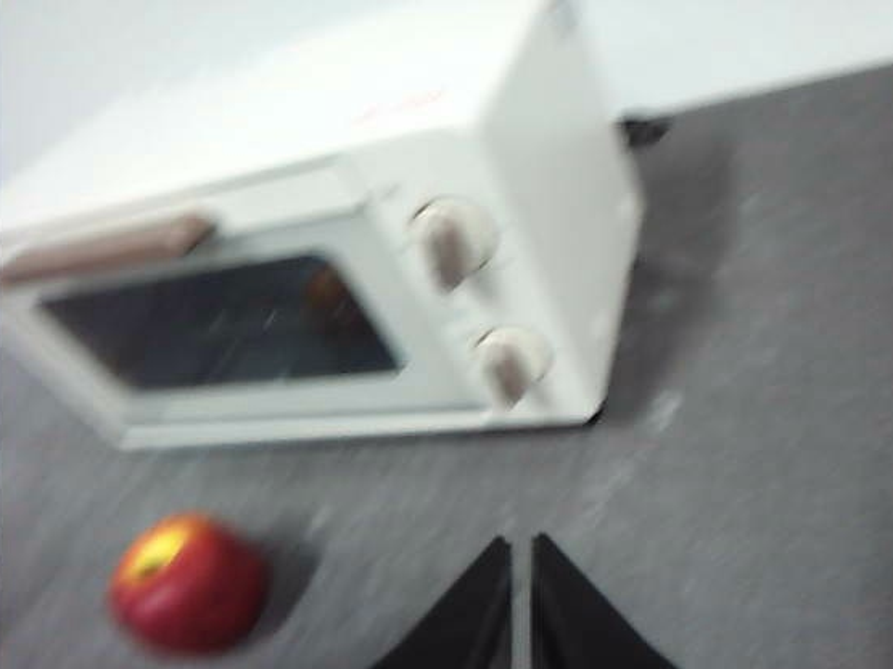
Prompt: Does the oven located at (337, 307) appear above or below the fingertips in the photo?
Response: above

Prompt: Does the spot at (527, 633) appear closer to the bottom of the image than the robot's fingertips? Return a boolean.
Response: true

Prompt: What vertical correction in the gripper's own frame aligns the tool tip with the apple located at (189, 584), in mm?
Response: down: 149 mm

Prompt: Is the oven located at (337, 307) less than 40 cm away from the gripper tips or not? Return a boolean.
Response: true

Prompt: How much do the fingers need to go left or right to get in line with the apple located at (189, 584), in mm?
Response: left: 162 mm

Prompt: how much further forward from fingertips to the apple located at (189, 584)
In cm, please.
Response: 19.4 cm

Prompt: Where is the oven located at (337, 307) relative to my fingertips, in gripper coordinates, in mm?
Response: left: 95 mm, down: 28 mm, forward: 262 mm

